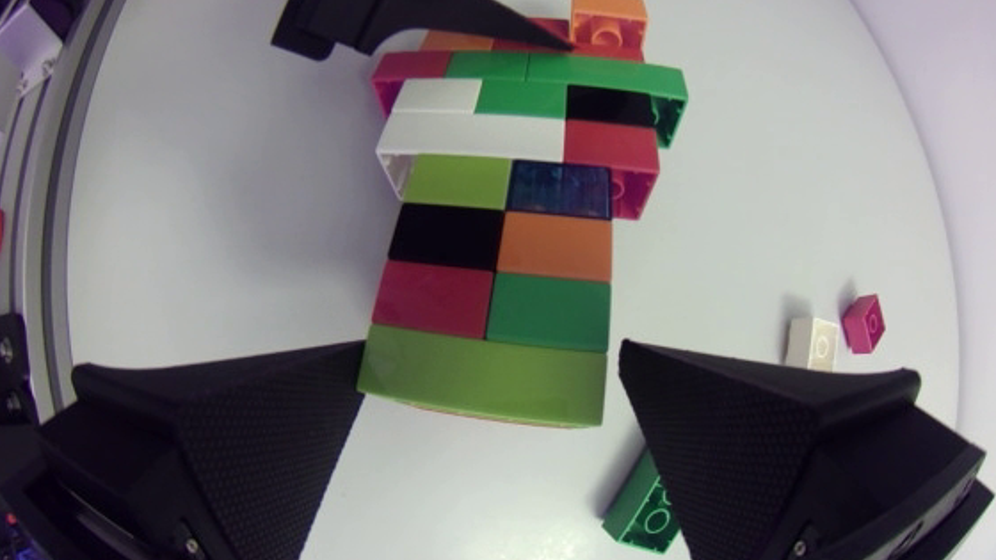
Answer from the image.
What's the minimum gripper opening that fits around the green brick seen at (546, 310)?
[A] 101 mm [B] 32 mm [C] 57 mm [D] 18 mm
D
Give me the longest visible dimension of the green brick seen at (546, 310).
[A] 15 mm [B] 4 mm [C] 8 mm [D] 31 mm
D
